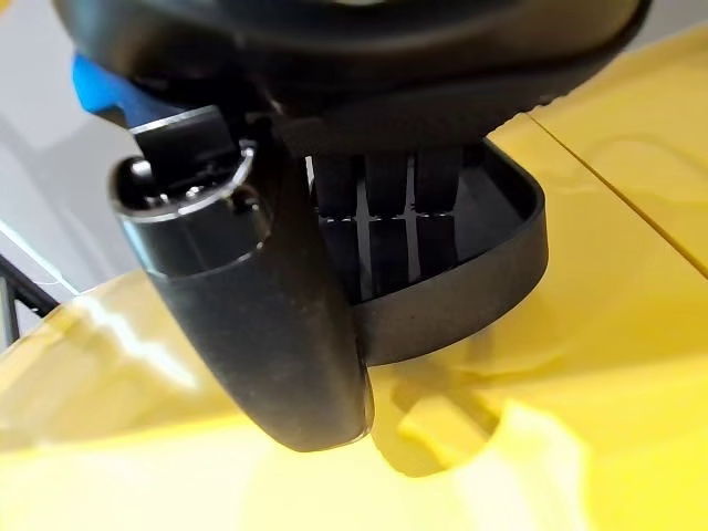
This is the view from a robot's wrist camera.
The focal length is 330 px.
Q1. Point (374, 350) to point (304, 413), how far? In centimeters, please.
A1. approximately 2.5 cm

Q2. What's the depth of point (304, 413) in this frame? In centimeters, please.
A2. approximately 8.7 cm

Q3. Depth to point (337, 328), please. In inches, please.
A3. approximately 3.2 in

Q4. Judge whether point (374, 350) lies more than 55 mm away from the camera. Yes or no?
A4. yes

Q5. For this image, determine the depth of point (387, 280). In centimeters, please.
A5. approximately 11.0 cm

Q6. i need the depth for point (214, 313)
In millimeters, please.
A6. approximately 66 mm

